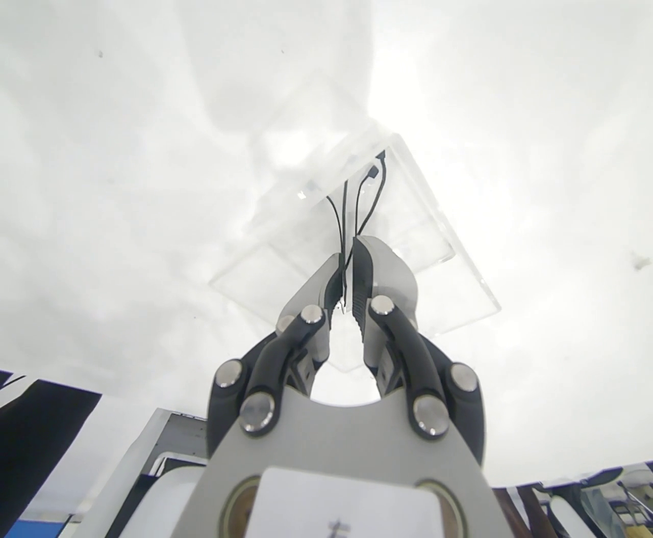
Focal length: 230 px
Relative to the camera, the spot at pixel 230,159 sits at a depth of 10.6 cm.
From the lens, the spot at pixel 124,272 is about 14.5 cm away.
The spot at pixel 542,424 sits 27.9 cm from the camera.
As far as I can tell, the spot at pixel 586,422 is 27.6 cm from the camera.
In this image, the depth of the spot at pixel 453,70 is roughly 8.8 cm.
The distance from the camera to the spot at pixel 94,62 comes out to 8.6 cm.
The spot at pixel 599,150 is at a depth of 10.4 cm.
